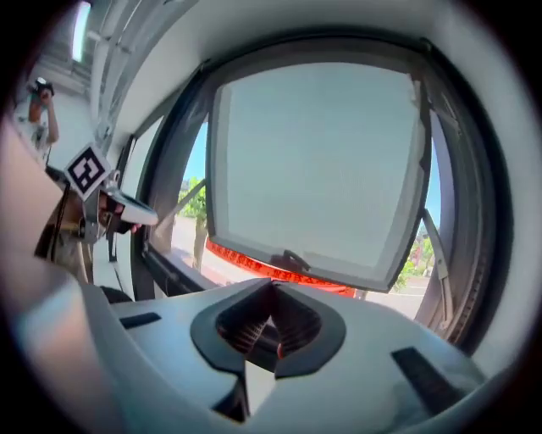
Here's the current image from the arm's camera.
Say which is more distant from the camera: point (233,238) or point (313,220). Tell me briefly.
Between point (313,220) and point (233,238), the one that lies farther from the camera is point (233,238).
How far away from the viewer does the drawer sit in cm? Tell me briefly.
The camera can't see the drawer from here.
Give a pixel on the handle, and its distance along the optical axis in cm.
(291,259), 45.1 centimeters
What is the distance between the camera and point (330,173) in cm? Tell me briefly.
In this image, the depth of point (330,173) is roughly 36.1 centimeters.
